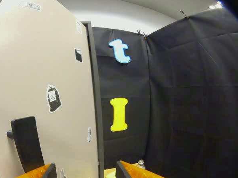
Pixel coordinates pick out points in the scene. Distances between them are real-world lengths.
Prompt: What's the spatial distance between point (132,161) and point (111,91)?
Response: Going straight from point (132,161) to point (111,91) covers 778 millimetres.

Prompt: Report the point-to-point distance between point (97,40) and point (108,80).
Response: The distance separating point (97,40) and point (108,80) is roughly 413 millimetres.

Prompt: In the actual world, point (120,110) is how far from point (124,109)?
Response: A straight line from point (120,110) to point (124,109) would be 39 millimetres long.

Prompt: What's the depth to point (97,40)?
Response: In this image, the depth of point (97,40) is roughly 1025 millimetres.

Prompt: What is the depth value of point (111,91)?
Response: From the viewpoint of this photo, point (111,91) is 1012 millimetres away.

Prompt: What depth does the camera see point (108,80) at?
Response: In camera coordinates, point (108,80) has a depth of 1014 millimetres.

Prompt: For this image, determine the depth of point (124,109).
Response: From the viewpoint of this photo, point (124,109) is 1038 millimetres away.

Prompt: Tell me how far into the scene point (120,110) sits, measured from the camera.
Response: The depth at point (120,110) is 1025 millimetres.

